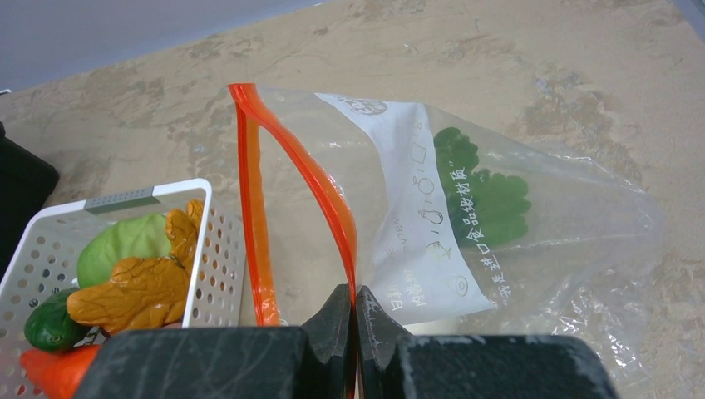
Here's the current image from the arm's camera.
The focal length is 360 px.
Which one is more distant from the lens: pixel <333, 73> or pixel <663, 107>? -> pixel <333, 73>
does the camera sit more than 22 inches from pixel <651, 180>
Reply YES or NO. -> NO
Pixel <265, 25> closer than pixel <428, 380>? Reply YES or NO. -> NO
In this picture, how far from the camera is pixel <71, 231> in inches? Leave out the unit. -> 14.9
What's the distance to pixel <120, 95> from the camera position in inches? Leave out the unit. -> 22.7
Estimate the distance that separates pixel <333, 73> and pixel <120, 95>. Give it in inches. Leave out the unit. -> 14.6
